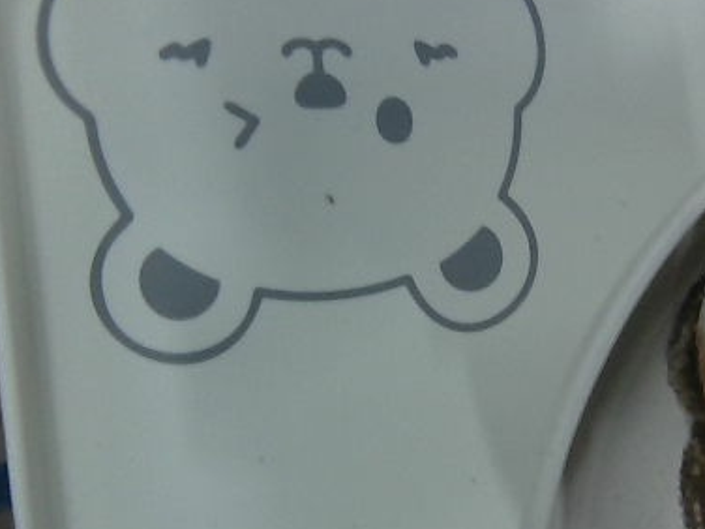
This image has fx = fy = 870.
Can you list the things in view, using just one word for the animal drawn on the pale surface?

Bear

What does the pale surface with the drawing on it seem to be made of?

It seems to be made of smooth, pale plastic.

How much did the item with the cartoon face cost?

Can't tell from the photo.

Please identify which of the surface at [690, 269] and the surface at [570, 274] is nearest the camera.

The surface at [690, 269]

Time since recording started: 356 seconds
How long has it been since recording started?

356 seconds

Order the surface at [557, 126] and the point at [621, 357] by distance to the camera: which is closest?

The point at [621, 357]

